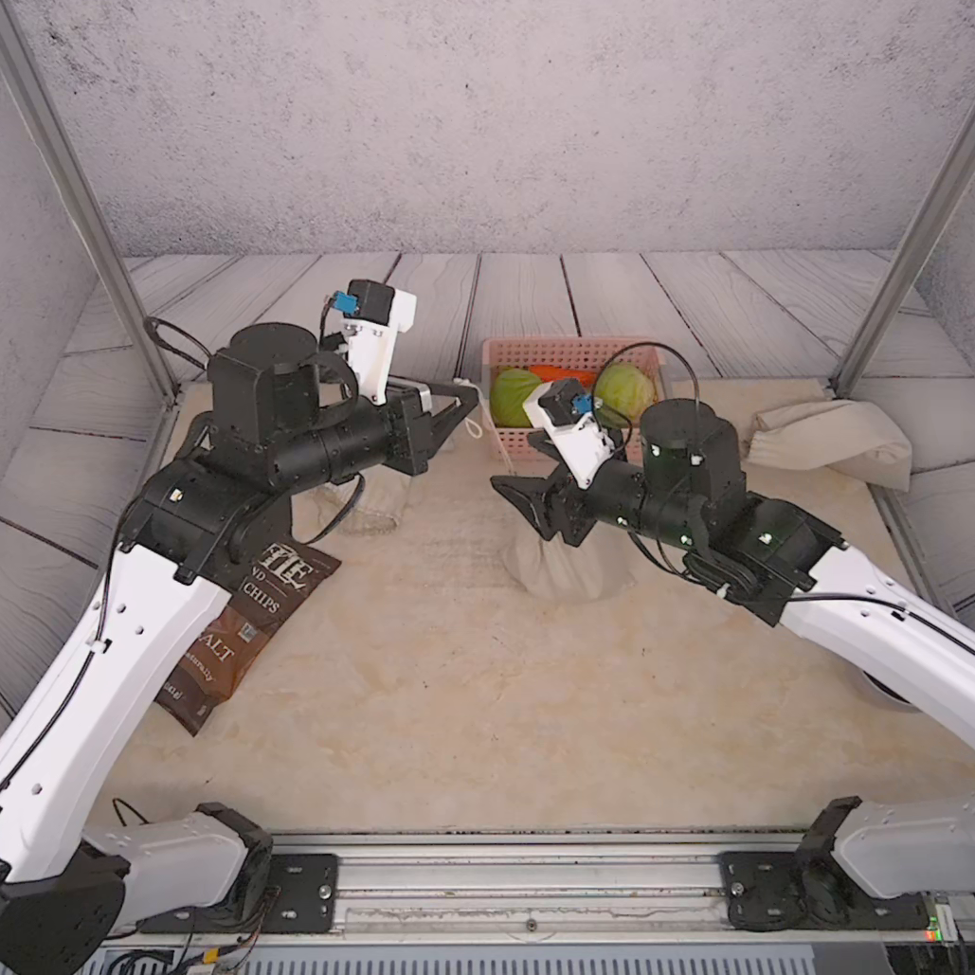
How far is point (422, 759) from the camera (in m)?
0.838
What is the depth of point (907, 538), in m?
1.088
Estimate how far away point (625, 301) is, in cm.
114.7
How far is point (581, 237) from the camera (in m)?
1.062
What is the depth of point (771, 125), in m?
0.939
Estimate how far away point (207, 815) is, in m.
0.661
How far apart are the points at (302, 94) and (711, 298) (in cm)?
67.8
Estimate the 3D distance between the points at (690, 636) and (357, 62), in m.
0.841
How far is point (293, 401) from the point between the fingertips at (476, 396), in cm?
19.4
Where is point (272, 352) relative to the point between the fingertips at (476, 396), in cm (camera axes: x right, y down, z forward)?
-13.3, -1.9, -15.9
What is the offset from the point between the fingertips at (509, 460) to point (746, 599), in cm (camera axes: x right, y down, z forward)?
15.9, 9.4, -18.9
